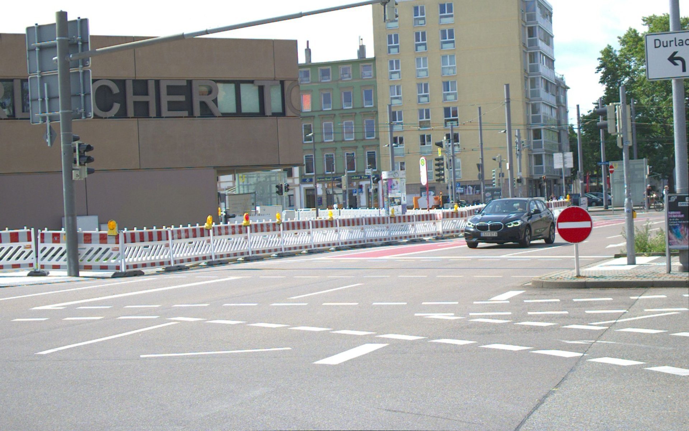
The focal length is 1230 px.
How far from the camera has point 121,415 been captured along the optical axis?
871 centimetres

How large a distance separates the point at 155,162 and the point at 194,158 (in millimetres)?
1465

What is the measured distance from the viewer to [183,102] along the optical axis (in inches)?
1741

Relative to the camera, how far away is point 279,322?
1495 centimetres

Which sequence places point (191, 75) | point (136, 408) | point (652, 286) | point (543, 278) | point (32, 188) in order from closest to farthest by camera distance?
point (136, 408), point (652, 286), point (543, 278), point (32, 188), point (191, 75)

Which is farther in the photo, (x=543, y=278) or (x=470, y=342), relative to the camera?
(x=543, y=278)

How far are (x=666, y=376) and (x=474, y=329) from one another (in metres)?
4.04

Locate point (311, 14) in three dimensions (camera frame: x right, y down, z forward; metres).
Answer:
(-0.67, -4.24, 26.71)

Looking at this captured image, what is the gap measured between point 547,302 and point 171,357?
6788 mm

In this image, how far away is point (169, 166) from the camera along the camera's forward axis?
43628 mm

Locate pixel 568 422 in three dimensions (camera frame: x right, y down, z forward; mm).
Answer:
(1492, 1383, 8092)

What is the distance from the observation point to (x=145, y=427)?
8108 millimetres

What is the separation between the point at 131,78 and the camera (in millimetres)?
43110

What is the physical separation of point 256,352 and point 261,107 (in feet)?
111

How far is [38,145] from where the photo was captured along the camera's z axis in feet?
136

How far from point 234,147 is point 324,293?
85.3 feet

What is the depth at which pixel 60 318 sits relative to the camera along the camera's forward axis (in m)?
16.2

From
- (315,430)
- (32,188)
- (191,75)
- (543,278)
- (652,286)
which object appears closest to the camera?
(315,430)

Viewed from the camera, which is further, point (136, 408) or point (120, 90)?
point (120, 90)

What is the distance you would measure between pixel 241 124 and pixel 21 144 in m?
8.08

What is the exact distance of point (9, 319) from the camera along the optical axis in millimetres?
16161

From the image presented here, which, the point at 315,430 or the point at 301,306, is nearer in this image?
the point at 315,430

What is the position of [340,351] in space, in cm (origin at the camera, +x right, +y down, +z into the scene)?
(-2, 137, 1209)
